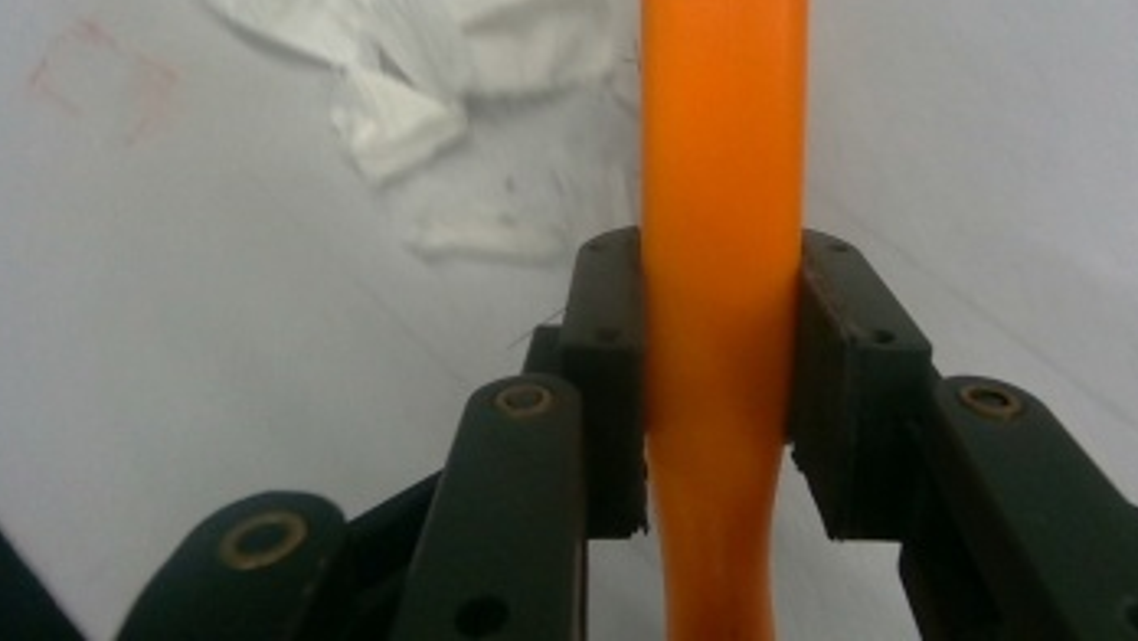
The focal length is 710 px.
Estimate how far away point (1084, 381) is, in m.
0.158
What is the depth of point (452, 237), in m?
0.181
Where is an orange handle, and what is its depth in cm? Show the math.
Pixel: (721, 184)
Opposite edges: (642, 248), (799, 248)
Apparent size = 799 − 642 = 157 px
Real size ≈ 2.0 cm
Distance from the camera = focal length × real size ÷ apparent size = 710 × 2.0 ÷ 157 = 9.0 cm
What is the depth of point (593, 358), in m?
0.076
